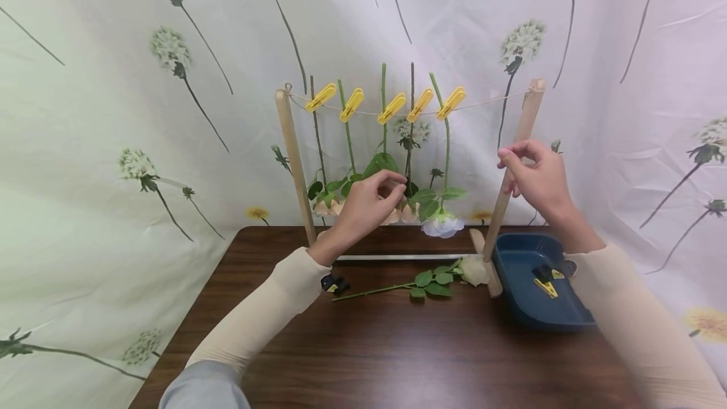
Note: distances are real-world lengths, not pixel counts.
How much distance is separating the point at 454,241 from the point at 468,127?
0.343 m

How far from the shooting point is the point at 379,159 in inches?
18.76

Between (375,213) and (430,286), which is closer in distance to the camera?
(375,213)

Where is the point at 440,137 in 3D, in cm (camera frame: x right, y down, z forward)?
(12.2, -14.3, 52.1)

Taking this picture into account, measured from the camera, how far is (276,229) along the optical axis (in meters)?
0.803

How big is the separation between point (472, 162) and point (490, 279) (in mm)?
298

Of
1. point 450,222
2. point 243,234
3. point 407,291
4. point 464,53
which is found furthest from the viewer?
point 243,234

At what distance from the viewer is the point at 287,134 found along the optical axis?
1.409 feet

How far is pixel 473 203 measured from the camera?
68.4 cm

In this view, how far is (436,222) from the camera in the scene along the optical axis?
55.2 centimetres

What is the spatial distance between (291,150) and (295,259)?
0.659 ft

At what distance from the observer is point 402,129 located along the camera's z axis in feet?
1.660

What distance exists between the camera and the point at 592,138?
58.3cm

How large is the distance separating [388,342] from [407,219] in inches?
10.65

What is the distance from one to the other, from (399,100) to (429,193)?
0.682ft

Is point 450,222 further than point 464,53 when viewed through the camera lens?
Yes

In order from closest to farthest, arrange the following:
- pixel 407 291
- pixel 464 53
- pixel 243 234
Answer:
pixel 464 53, pixel 407 291, pixel 243 234

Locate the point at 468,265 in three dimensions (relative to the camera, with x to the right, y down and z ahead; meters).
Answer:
(0.204, 0.150, 0.607)

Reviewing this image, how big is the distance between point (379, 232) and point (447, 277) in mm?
212

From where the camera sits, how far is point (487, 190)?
643 millimetres

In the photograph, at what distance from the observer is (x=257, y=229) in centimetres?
79.4

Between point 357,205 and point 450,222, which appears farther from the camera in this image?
point 450,222

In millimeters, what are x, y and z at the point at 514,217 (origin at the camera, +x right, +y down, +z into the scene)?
(347, 37, 690)
